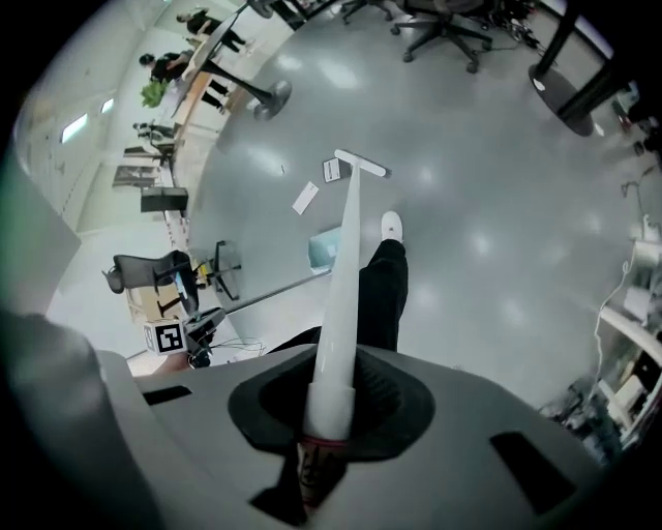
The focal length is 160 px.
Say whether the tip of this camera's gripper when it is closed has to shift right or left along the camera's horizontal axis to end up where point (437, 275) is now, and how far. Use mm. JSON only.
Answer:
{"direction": "right", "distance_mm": 539}

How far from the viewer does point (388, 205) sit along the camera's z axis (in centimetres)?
76.7

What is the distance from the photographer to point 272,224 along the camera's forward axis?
3.811 ft

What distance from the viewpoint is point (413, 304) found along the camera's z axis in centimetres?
79.4

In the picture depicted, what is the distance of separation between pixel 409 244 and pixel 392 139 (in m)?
0.585

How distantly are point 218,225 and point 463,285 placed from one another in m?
2.312

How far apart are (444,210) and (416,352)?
82.1cm

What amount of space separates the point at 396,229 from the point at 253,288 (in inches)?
53.15

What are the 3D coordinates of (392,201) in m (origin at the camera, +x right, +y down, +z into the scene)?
(0.310, -0.334, 0.754)

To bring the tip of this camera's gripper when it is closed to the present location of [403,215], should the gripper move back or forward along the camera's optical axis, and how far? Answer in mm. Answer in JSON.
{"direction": "forward", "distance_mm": 637}

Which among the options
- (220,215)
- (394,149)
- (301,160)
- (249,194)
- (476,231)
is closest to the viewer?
(476,231)

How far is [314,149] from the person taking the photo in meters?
0.889

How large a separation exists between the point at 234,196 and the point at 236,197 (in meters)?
0.048

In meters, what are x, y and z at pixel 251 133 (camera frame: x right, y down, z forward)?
(-0.775, -1.264, 1.127)

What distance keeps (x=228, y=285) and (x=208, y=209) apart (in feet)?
3.476

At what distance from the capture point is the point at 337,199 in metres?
0.887

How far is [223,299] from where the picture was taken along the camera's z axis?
1.859 meters

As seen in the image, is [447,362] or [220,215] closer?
[447,362]

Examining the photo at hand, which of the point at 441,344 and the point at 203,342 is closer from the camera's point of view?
the point at 203,342

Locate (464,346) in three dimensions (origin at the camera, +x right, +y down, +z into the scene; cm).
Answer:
(75.7, 46.6, 67.9)

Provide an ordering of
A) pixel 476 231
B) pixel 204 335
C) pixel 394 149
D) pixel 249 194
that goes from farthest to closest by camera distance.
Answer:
pixel 249 194 → pixel 394 149 → pixel 476 231 → pixel 204 335

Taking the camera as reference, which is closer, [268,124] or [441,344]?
[441,344]

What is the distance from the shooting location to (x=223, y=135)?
1.351 m

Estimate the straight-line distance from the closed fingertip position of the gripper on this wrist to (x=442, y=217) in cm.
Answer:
82.6

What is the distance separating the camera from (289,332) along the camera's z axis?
1.304 meters

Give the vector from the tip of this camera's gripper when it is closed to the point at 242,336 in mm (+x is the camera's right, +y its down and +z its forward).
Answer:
(-1186, 892, 1682)

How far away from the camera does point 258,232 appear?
125.6cm
